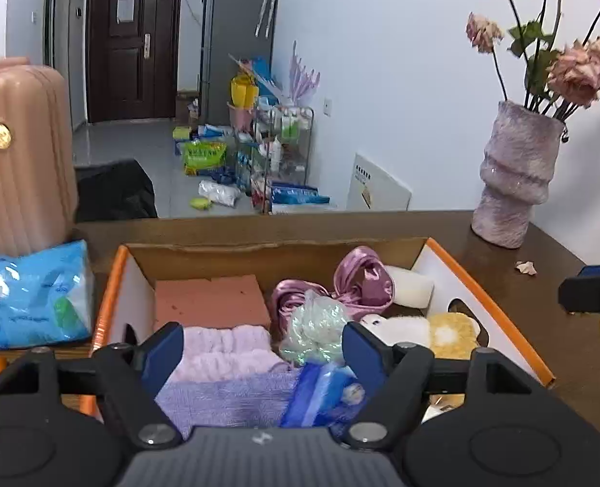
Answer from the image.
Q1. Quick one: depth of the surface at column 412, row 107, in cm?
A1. About 111.3 centimeters.

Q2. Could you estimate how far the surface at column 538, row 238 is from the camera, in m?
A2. Looks like 0.617 meters.

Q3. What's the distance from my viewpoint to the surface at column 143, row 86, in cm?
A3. I'd estimate 378.8 centimeters.

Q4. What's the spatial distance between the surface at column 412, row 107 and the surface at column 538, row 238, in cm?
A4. Roughly 67.3 centimeters in a straight line.

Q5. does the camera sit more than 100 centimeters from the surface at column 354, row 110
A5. Yep

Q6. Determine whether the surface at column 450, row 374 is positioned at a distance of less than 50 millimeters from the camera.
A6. Nope

